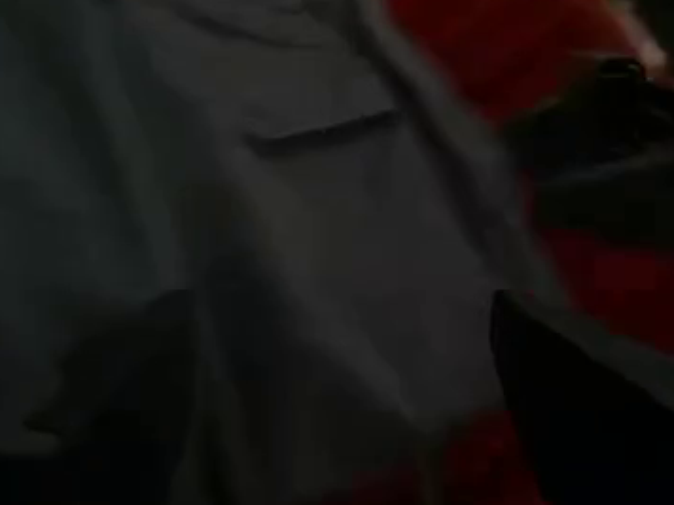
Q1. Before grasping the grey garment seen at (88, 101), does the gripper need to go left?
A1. yes

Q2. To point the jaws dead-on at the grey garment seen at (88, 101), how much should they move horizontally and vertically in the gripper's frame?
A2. left by 6.3 cm, up by 2.9 cm

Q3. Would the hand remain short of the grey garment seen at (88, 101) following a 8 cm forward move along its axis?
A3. no

